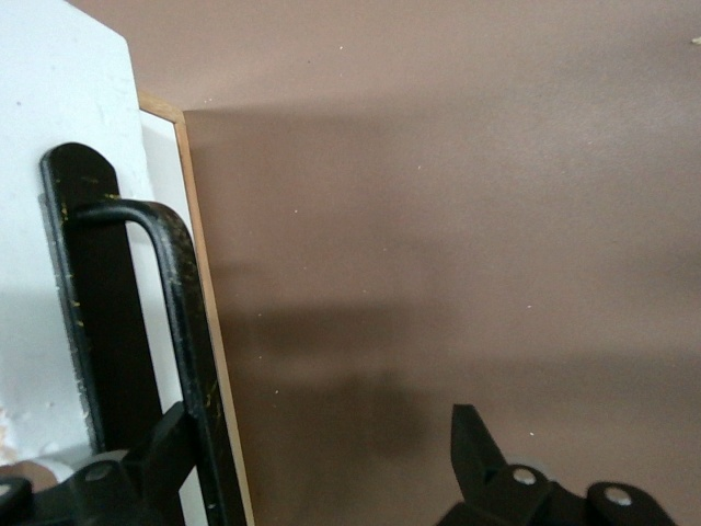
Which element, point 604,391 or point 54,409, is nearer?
point 54,409

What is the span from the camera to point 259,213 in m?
0.289

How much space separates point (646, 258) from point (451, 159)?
123 millimetres

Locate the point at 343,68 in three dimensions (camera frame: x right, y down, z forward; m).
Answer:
(-0.007, -0.126, 0.267)

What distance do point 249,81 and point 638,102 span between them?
23.5cm

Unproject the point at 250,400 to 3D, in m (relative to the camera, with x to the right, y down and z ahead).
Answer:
(-0.074, 0.094, 0.301)

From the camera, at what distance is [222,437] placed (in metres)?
0.141

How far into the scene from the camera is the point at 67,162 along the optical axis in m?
0.151

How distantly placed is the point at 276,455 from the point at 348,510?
62 mm

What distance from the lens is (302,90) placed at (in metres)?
0.275

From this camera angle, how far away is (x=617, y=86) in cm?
23.3

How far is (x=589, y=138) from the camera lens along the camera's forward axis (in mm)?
238

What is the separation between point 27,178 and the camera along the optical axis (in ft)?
0.469

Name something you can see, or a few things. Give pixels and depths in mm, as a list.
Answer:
- loop handle (181, 330): 132 mm

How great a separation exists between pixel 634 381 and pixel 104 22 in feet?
1.399

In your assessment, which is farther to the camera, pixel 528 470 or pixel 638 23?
pixel 638 23

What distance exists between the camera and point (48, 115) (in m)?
0.153

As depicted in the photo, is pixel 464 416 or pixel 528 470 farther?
pixel 464 416
